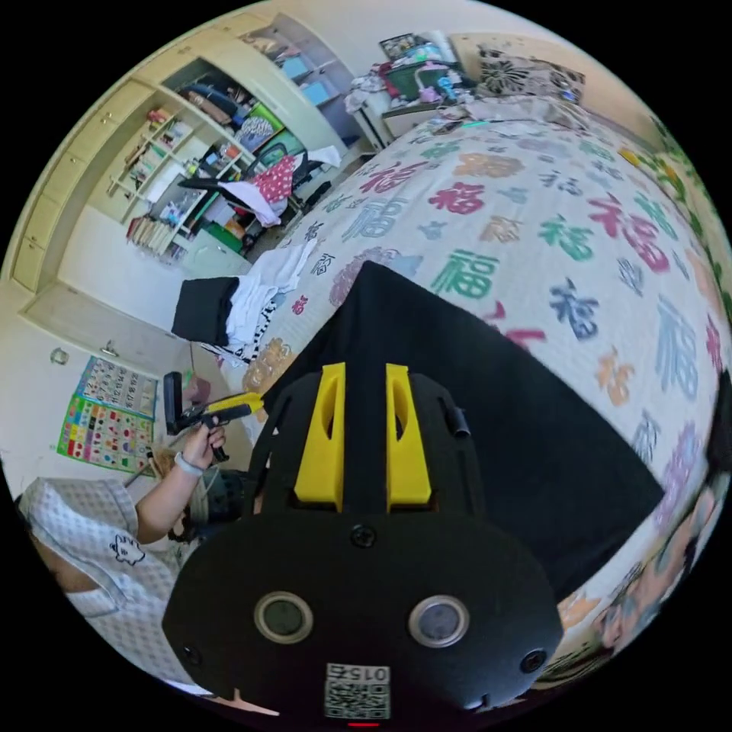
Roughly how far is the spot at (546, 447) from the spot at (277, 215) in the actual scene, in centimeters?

Around 106.5cm.

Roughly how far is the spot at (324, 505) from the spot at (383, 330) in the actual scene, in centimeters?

Around 22.3cm.

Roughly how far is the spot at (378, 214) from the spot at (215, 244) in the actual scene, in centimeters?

Around 151.9cm.

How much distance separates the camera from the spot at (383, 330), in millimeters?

Close to 259mm.

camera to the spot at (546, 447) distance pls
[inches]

Somewhere near 5.6in.

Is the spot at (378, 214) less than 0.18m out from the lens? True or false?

False

